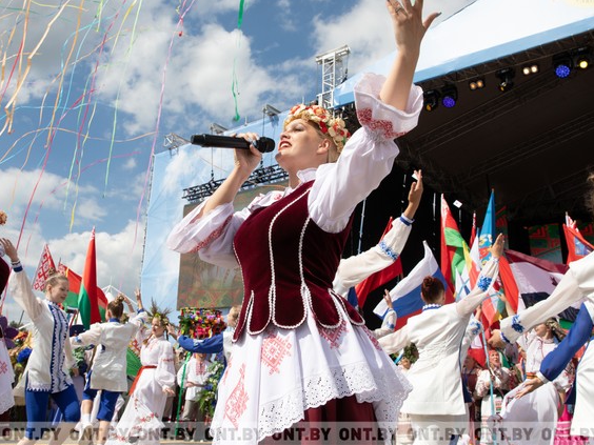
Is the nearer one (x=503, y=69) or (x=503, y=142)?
(x=503, y=69)

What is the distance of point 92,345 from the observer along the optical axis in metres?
9.25

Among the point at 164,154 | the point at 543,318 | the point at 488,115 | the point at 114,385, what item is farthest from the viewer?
the point at 164,154

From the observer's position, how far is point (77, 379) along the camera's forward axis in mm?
9662

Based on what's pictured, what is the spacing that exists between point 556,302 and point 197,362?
10240 mm

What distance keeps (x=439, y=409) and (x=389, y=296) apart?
2278 millimetres

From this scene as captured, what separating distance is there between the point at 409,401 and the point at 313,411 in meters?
3.56

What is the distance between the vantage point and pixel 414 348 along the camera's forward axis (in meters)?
10.4

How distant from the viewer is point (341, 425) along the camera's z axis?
1.96 m

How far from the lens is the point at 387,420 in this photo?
2.09 m

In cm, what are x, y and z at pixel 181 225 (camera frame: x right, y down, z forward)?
(-42, 1, 244)

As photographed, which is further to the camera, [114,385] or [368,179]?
[114,385]

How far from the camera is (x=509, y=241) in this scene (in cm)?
1899

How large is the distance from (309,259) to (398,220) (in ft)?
6.27

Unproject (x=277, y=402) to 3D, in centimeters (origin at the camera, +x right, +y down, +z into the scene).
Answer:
(-6, 51, 192)

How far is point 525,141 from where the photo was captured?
16.6m

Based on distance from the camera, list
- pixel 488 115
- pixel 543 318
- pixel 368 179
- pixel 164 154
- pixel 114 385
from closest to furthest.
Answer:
1. pixel 368 179
2. pixel 543 318
3. pixel 114 385
4. pixel 488 115
5. pixel 164 154

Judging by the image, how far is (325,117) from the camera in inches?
97.1

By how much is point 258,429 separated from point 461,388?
12.0 ft

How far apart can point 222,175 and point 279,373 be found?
19055 mm

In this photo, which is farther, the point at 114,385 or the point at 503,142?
the point at 503,142

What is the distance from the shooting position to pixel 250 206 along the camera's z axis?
2.47 meters

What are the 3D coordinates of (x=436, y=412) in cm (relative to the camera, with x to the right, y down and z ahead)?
(104, 142, 513)
